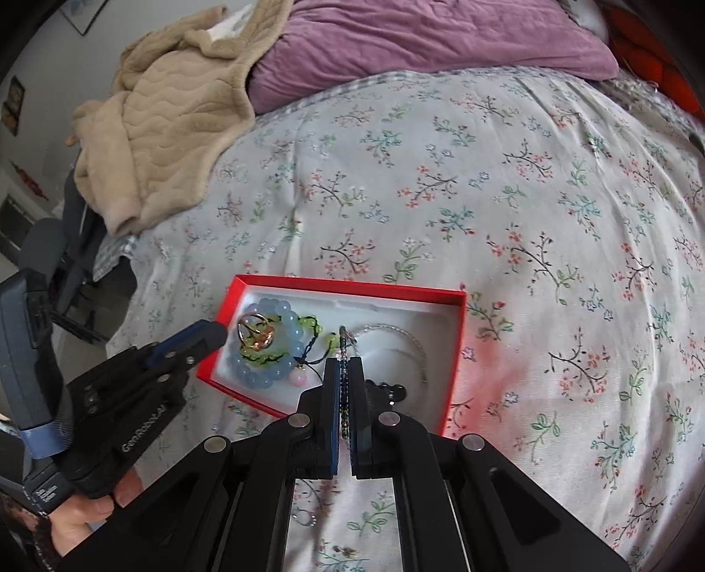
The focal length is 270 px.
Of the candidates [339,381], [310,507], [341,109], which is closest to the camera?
[339,381]

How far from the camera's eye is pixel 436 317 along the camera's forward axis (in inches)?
5.99

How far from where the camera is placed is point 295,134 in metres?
0.319

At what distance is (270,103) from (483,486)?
25.25 inches

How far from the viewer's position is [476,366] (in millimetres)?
167

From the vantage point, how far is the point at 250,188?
33.3 centimetres

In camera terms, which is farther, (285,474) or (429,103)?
(429,103)

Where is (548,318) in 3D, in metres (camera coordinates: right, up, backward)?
(0.144, -0.015, -0.153)

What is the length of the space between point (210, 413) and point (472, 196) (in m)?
0.319

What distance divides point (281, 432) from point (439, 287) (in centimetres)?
16.4

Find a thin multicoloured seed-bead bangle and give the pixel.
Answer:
[345, 396]

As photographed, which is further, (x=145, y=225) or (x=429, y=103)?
(x=145, y=225)

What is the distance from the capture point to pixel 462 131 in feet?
0.757

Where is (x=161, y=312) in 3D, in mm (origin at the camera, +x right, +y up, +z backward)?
(-295, -24, -361)

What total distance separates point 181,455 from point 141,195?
24.69 inches

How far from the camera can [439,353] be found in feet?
0.472

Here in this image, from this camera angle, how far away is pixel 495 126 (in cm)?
21.5

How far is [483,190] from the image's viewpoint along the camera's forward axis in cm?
21.4
